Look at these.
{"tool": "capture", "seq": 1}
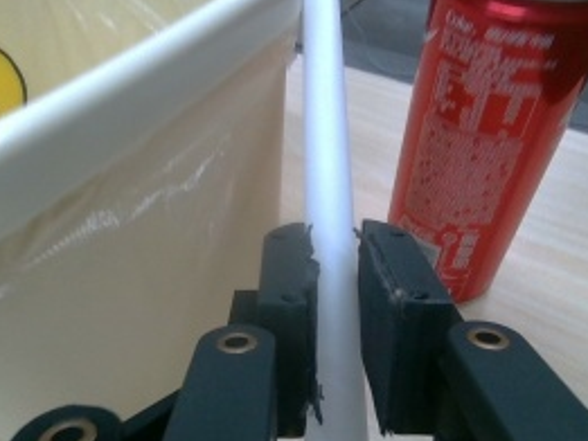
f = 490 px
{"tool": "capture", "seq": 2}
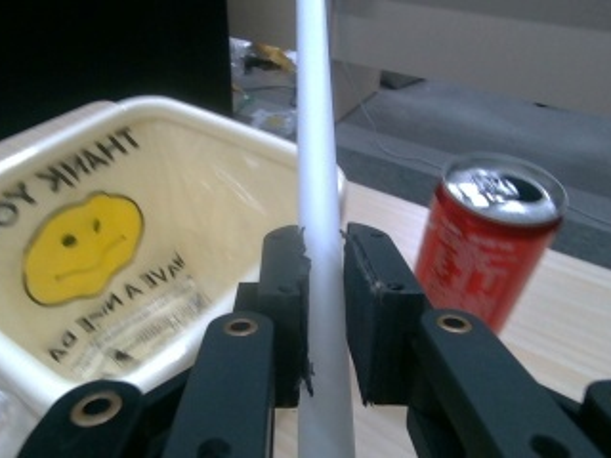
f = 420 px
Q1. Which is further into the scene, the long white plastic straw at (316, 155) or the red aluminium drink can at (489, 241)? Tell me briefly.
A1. The more distant is the red aluminium drink can.

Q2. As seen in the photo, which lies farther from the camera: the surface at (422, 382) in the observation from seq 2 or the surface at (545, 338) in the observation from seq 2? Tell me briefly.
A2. It would be the surface at (545, 338) in the observation from seq 2.

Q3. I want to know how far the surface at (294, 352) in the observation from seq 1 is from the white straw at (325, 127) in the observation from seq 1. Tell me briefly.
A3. Just about 62 mm.

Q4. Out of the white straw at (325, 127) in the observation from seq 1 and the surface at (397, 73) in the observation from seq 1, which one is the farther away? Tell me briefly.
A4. That would be the surface at (397, 73) in the observation from seq 1.

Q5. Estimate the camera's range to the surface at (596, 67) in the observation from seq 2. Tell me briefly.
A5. Roughly 1232 mm from the viewpoint.

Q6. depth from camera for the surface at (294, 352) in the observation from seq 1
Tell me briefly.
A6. About 74 mm from the camera.

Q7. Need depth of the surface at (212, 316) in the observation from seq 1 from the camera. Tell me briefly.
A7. I'd estimate 190 mm.

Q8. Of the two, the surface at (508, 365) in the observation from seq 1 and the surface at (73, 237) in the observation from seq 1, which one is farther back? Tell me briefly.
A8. Farther: the surface at (73, 237) in the observation from seq 1

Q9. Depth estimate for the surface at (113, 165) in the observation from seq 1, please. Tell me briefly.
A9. That's 107 mm.

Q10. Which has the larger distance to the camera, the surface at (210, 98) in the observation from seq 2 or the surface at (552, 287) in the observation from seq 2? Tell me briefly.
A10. The surface at (210, 98) in the observation from seq 2 is further.

